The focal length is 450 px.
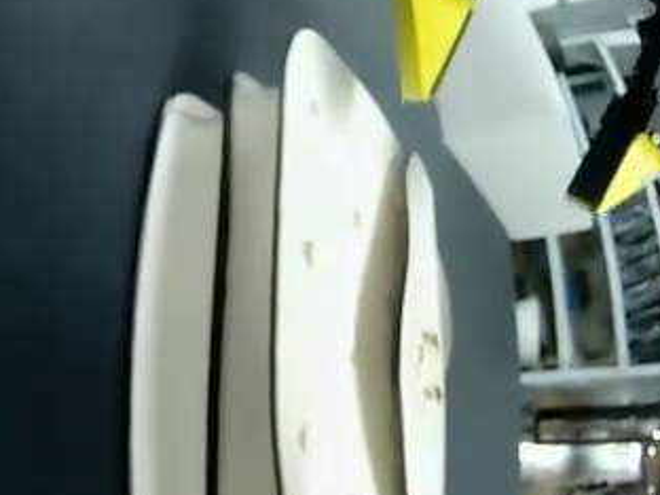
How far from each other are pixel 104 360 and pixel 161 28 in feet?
0.443

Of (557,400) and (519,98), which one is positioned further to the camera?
(557,400)

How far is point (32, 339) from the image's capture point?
9.8 cm

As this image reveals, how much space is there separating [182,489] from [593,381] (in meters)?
2.321

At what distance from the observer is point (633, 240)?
2182 millimetres

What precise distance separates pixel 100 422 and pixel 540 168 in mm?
528

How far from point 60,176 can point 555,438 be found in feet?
9.259

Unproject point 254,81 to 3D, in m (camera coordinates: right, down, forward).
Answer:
(-0.034, -0.081, 0.204)

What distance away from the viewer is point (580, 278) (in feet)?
8.129

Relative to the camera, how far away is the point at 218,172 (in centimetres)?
16.6

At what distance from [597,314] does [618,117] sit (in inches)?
106.02

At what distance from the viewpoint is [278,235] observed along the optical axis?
109mm

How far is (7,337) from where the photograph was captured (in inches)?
3.61

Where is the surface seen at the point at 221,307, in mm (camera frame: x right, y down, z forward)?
(-37, 20, 148)

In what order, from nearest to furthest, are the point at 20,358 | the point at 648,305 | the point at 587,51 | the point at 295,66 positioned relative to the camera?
the point at 20,358 < the point at 295,66 < the point at 648,305 < the point at 587,51

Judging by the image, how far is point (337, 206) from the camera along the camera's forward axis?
0.137 meters

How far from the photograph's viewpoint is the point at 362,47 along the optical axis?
1.125ft

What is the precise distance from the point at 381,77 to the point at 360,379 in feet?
0.974

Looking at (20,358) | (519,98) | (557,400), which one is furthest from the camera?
(557,400)

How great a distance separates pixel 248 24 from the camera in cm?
21.6

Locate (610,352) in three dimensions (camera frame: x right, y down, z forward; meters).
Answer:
(1.638, 0.497, 2.192)

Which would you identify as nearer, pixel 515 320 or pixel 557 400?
pixel 515 320

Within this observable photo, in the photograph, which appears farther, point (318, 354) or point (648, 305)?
point (648, 305)
